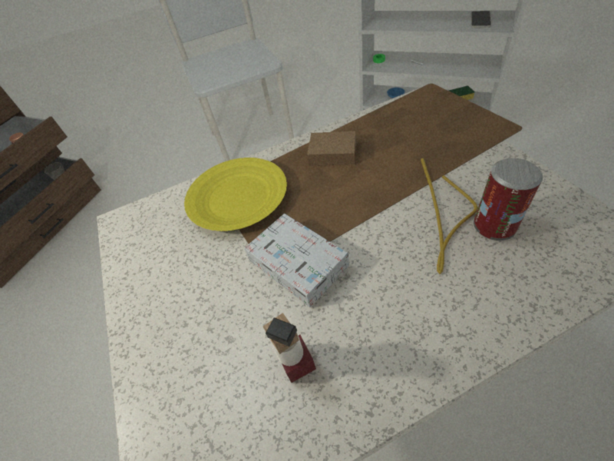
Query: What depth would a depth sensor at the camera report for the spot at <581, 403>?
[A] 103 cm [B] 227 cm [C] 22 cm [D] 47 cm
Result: A
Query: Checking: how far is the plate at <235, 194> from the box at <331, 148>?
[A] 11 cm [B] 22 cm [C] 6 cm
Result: B
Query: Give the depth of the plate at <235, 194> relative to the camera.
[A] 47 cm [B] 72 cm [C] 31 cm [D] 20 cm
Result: B
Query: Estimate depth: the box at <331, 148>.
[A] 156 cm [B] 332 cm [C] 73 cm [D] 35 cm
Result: C
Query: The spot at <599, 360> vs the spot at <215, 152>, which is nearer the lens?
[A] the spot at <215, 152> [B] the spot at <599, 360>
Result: B
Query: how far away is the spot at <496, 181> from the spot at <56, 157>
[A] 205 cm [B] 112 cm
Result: A
